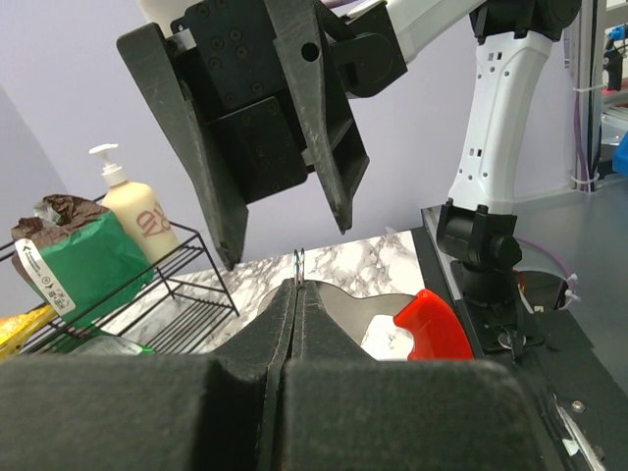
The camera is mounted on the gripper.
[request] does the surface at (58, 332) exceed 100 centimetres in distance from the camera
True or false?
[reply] false
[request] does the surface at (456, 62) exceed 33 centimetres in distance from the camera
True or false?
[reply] true
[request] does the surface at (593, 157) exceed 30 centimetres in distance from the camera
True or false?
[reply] true
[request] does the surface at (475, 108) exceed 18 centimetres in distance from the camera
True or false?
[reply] true
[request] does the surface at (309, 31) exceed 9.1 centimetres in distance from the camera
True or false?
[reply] true
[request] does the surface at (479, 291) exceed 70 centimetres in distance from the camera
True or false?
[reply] false
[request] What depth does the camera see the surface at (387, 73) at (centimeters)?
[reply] 28.9 centimetres
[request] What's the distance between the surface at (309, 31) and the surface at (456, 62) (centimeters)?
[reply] 59.7 centimetres
